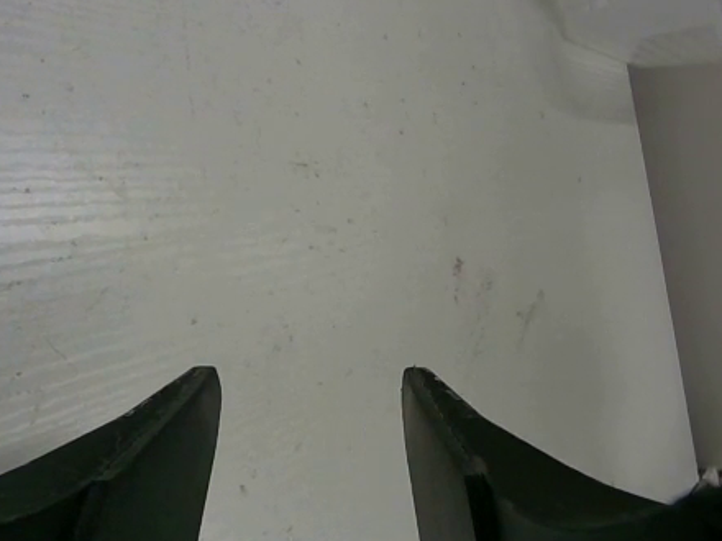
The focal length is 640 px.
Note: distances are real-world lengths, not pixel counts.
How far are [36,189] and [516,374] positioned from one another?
0.284 m

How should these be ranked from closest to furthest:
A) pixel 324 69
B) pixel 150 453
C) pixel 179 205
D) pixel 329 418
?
1. pixel 150 453
2. pixel 179 205
3. pixel 329 418
4. pixel 324 69

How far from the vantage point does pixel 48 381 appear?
168mm

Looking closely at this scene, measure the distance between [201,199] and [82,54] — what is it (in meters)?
0.056

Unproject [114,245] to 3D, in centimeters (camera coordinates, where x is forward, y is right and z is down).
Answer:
(19.0, -7.5, -0.8)

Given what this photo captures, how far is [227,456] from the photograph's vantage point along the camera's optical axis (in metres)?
0.210

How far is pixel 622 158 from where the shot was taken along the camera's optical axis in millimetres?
588

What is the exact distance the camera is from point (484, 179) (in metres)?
0.379

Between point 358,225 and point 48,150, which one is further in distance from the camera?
point 358,225

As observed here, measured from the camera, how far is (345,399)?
26.0 centimetres

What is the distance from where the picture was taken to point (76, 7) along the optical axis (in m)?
0.193

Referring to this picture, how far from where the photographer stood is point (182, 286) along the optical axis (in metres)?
0.207

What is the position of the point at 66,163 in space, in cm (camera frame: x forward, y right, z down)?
(18.2, -8.5, -3.1)

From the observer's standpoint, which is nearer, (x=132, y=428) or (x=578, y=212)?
(x=132, y=428)

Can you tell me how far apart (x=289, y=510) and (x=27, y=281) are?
12.2 centimetres

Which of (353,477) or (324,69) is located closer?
(353,477)

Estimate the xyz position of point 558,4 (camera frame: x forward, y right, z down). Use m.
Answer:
(0.505, 0.150, -0.202)

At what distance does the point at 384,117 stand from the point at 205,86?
0.105m

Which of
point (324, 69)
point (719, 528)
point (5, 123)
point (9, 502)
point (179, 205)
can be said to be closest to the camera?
point (719, 528)

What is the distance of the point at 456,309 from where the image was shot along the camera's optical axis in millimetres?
335

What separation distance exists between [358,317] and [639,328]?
1.239 ft

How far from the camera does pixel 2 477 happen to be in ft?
0.267

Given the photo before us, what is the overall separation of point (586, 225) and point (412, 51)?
0.229 m
